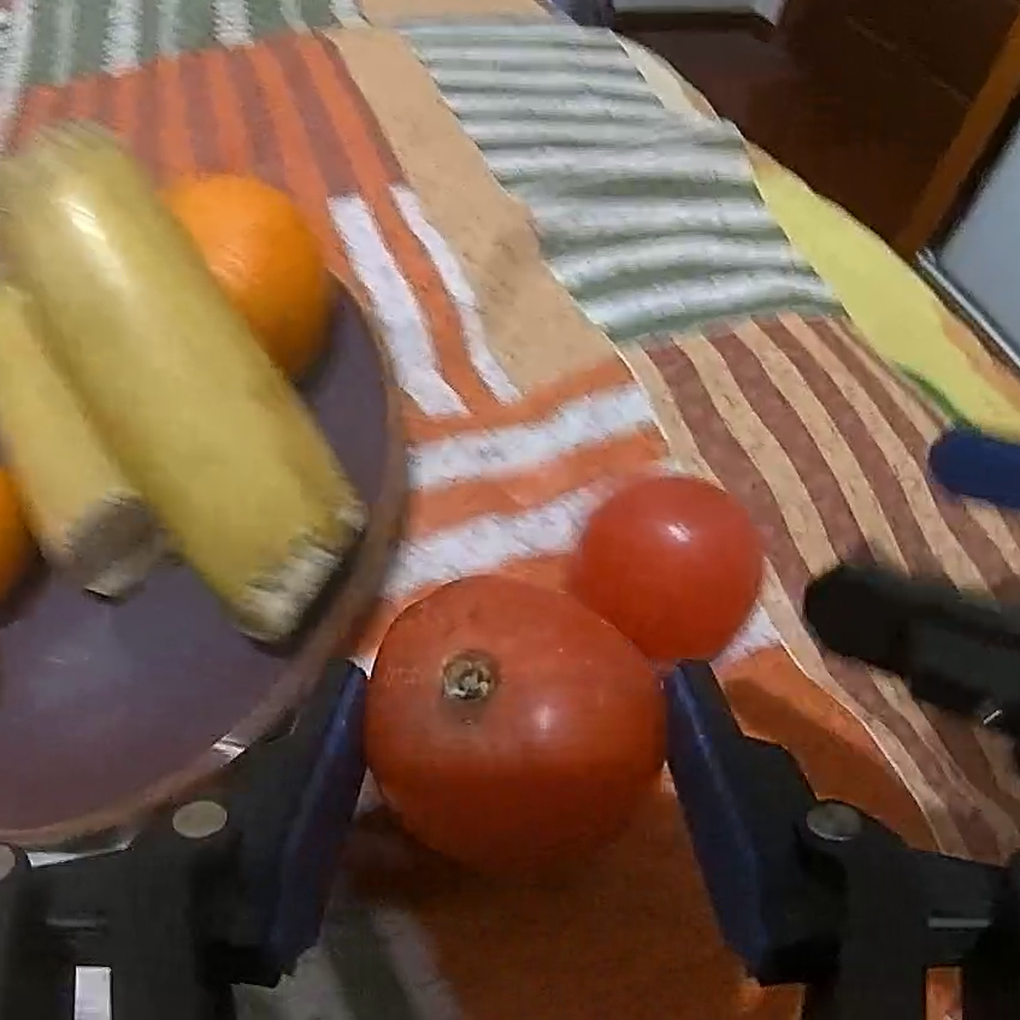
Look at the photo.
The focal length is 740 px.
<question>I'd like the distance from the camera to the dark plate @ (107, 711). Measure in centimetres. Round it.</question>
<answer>14 cm</answer>
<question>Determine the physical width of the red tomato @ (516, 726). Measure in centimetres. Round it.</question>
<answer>5 cm</answer>
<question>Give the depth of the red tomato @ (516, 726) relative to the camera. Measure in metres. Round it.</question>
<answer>0.10 m</answer>
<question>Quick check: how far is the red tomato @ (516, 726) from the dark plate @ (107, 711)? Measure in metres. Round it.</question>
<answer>0.10 m</answer>
